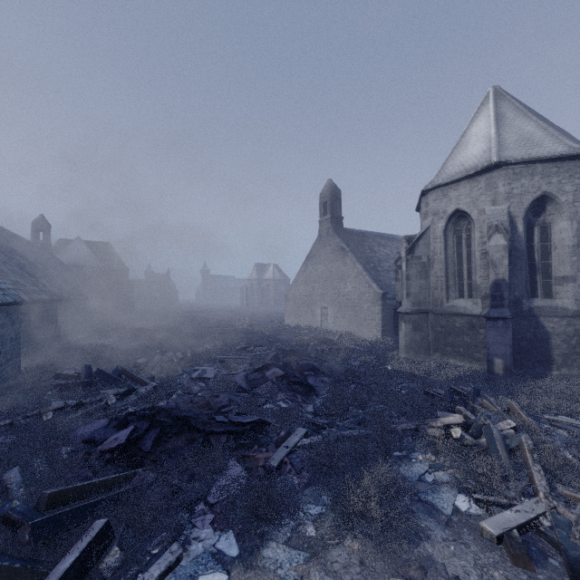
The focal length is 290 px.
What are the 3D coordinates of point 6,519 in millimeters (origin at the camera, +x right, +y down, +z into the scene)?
(-3126, 2536, 3201)

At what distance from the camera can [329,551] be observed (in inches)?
130

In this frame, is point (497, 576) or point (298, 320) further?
point (298, 320)

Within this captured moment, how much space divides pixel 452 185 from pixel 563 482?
34.3 feet

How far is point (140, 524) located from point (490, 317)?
33.7 ft

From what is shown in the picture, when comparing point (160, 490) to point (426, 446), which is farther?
point (426, 446)

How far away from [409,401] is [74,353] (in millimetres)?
15433

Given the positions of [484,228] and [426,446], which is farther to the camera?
[484,228]

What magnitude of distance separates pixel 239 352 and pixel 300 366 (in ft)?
19.2

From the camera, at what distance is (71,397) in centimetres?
766

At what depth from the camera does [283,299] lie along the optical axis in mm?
77500

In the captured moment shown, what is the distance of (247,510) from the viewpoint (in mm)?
3729

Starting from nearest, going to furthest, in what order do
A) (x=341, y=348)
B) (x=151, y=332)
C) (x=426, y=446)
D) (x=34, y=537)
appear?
(x=34, y=537) → (x=426, y=446) → (x=341, y=348) → (x=151, y=332)

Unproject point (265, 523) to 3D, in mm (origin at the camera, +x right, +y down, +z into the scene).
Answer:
(-305, 2964, 3684)

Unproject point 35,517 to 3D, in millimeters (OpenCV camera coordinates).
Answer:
(-2893, 2584, 3301)

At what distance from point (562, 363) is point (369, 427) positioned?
8.46 metres

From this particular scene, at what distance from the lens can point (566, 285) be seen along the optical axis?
9.77 metres

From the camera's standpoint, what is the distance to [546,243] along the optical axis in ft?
33.7

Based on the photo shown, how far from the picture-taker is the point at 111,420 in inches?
229

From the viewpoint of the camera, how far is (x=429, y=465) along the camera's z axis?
496 centimetres

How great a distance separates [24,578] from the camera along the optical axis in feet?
8.71

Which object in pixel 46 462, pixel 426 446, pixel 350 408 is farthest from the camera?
pixel 350 408

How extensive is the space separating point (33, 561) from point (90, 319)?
29.9 meters
